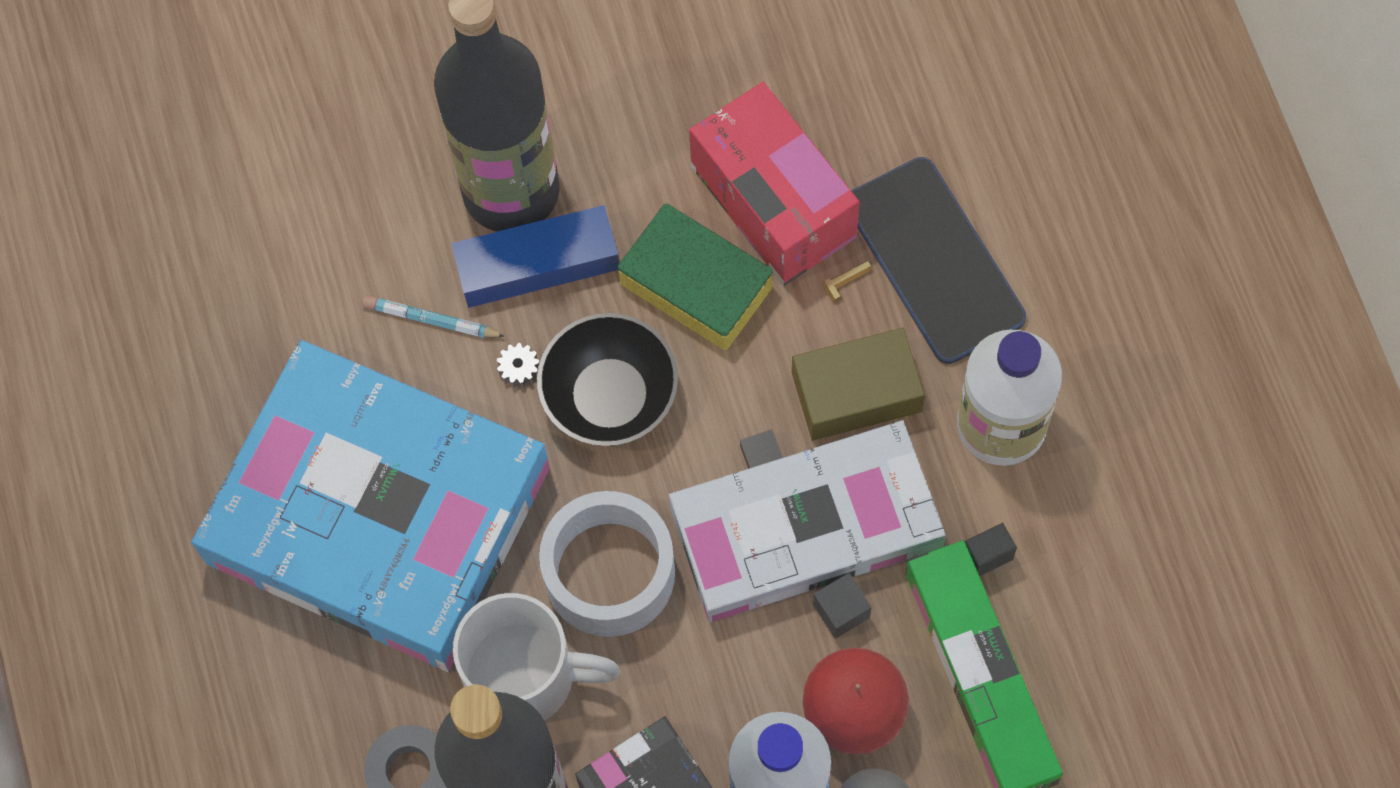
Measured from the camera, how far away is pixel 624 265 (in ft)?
6.69

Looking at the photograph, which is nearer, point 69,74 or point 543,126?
point 543,126

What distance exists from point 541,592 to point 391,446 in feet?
0.50

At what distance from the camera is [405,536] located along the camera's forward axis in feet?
6.39

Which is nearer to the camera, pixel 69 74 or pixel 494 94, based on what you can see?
pixel 494 94

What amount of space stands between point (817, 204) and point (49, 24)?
2.093 feet

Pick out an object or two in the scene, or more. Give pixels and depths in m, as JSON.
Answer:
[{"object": "box", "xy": [806, 521], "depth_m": 1.969}, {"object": "hex key", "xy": [844, 279], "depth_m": 2.060}]

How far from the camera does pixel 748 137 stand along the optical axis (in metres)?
2.03

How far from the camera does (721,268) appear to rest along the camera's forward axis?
6.679 feet

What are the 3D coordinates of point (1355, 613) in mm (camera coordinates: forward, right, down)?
(1972, 475, 159)

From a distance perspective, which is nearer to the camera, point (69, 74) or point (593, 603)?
point (593, 603)

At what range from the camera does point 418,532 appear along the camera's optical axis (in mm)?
1948

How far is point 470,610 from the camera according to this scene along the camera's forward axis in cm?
190.6

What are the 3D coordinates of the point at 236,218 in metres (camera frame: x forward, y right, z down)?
(2.097, -0.357, -0.135)

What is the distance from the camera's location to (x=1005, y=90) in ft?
6.95

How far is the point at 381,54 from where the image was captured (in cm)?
214.1

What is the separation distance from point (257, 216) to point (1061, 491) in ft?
2.13

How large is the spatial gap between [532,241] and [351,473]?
230 mm
